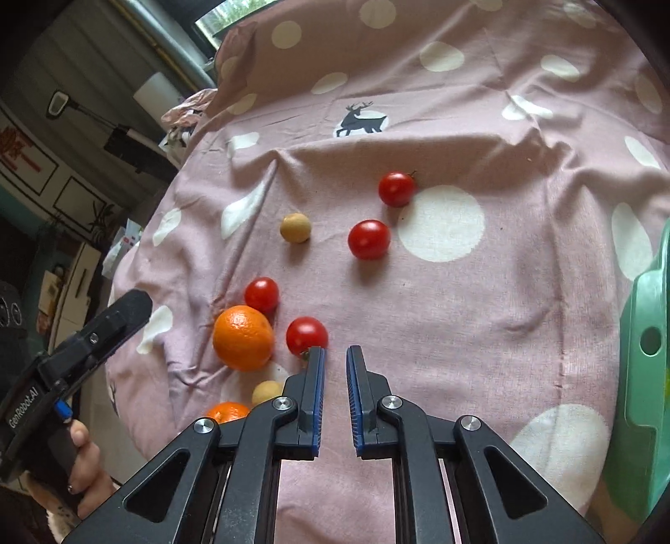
viewer distance to the point at <287, 285> (inches): 8
depth at the point at <191, 133> (inches): 19
the point at <365, 206> z-depth (inches): 8
